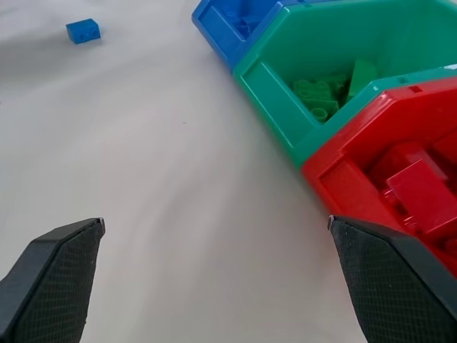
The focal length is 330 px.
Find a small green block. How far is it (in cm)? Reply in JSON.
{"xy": [364, 73], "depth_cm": 28.2}
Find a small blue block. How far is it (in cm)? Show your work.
Pixel: (83, 31)
Endpoints: (69, 35), (98, 26)
Apparent span = √((98 − 69)² + (35 − 26)²) = 30 px
Physical span ≈ 3.4 cm
Distance = focal length × physical span ÷ apparent span = 330 × 3.4 ÷ 30 = 37.4 cm
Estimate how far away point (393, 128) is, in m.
0.197
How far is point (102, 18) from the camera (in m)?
0.433
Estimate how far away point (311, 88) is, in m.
0.282
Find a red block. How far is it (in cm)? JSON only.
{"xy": [422, 171], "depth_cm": 16.6}
